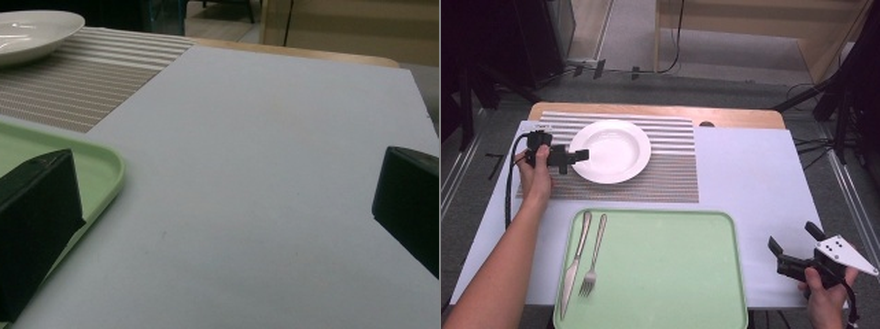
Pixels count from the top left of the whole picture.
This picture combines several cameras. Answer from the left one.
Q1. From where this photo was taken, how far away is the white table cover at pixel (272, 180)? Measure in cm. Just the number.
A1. 22.0

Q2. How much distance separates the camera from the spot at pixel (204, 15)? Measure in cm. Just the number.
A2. 339.5

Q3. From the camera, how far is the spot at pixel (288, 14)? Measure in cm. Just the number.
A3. 140.0

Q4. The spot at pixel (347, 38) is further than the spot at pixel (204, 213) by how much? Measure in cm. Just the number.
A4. 119.7

